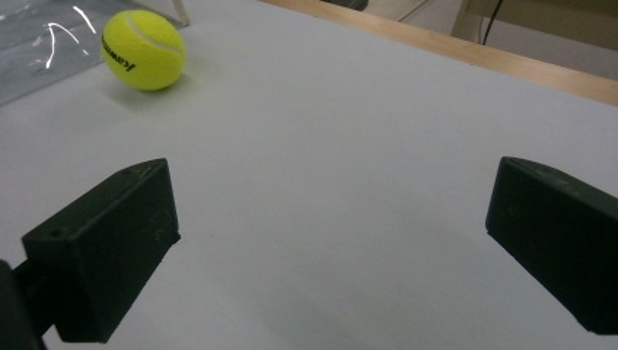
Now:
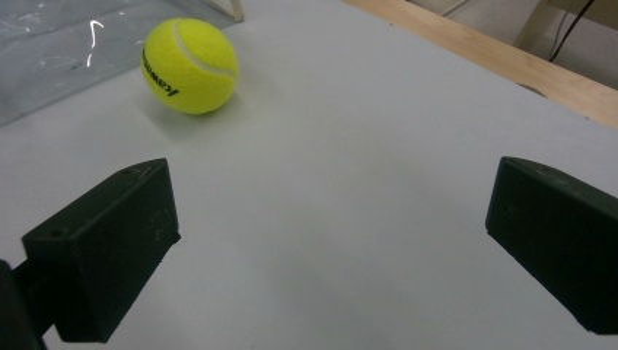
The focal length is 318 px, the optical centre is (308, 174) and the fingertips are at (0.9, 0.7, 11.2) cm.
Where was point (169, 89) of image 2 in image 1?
[127, 64]
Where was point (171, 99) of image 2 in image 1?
[129, 74]
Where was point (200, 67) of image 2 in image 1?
[151, 44]
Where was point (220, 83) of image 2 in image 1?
[170, 58]
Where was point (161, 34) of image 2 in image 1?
[116, 21]
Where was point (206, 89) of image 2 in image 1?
[158, 63]
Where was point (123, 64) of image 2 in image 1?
[84, 64]
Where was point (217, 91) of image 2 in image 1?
[169, 64]
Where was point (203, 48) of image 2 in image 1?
[152, 29]
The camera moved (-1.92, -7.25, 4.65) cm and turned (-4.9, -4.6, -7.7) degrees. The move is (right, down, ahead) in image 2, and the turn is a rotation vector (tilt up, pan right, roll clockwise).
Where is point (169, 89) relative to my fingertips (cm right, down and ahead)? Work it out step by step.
In image 1: (127, 64)
Lens distortion: small
With the camera's turn undone = (127, 64) rotated by (4.9, 4.6, 7.7) degrees = (171, 16)
Disparity in y = 16 − 89 = -73 px
Pixels from centre = 16 − 174 = -158 px
Depth = (focal length × move down − pixels from centre × move ahead) / disparity = (318 × (-7.25) − (-158) × 4.65) / (-73) = (-2305.5 − (-734.7)) / (-73) = -1570.8 / (-73) = 21.5 cm
Right of the camera = (x − centre x) × depth / focal length = (169 − 308) × 21.5 / 318 = -9.4 cm
Down from the camera = (y − centre y) × depth / focal length = (89 − 174) × 21.5 / 318 = -5.7 cm
From the fingertips = (right, down, depth) − fingertips = (-9.4, -5.7, 21.5) − (0.9, 0.7, 11.2) = (-10.3, -6.4, 10.3) cm
Between the fingers? no
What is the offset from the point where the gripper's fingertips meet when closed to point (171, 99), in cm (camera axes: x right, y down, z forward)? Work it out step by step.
In image 1: (129, 74)
Lens distortion: small
With the camera's turn undone = (129, 74) rotated by (4.9, 4.6, 7.7) degrees = (172, 26)
Disparity in y = 26 − 99 = -73 px
Pixels from centre = 26 − 174 = -148 px
Depth = (focal length × move down − pixels from centre × move ahead) / disparity = (318 × (-7.25) − (-148) × 4.65) / (-73) = (-2305.5 − (-688.2)) / (-73) = -1617.3 / (-73) = 22.2 cm
Right of the camera = (x − centre x) × depth / focal length = (171 − 308) × 22.2 / 318 = -9.6 cm
Down from the camera = (y − centre y) × depth / focal length = (99 − 174) × 22.2 / 318 = -5.2 cm
From the fingertips = (right, down, depth) − fingertips = (-9.6, -5.2, 22.2) − (0.9, 0.7, 11.2) = (-10.5, -5.9, 11.0) cm
Between the fingers? no
